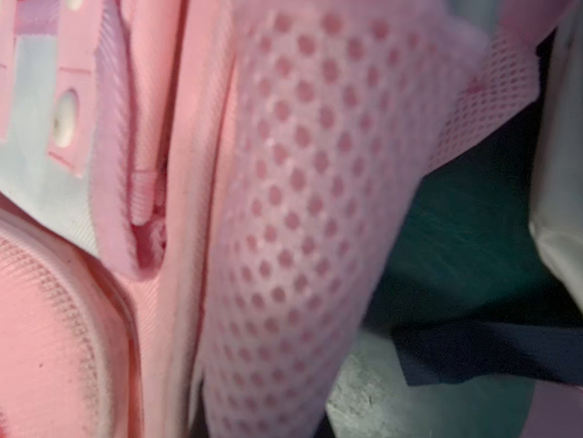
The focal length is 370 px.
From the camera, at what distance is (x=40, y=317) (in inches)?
3.84

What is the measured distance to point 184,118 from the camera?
0.242ft

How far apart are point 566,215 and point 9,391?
0.210 metres

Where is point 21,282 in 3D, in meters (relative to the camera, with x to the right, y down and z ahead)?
(-0.077, 0.017, 0.098)

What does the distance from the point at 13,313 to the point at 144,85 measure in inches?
3.06

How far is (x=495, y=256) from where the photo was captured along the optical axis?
0.619ft

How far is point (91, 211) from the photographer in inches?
3.33

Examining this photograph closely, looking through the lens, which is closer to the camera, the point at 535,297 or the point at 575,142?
the point at 575,142

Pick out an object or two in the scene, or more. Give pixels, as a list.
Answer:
- mesh strap (312,176)

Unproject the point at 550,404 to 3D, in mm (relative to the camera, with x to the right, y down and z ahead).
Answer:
(116, 78, 195)

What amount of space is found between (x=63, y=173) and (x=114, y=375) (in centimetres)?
5.2

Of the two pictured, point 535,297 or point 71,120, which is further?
point 535,297

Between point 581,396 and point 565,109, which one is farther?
point 581,396

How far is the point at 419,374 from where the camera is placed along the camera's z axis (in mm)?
198

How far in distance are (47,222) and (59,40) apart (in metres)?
0.045

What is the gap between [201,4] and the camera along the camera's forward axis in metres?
0.067

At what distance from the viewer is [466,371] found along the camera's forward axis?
0.192 m

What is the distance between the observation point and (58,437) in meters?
0.104
